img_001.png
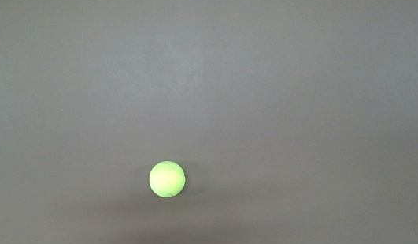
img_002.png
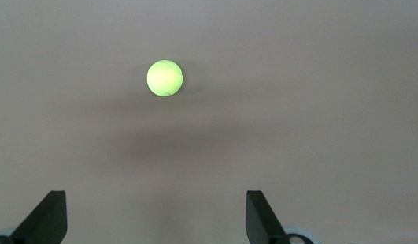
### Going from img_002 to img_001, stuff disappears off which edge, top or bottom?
bottom

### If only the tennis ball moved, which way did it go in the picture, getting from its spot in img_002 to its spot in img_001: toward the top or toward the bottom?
toward the bottom

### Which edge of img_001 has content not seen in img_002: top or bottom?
top

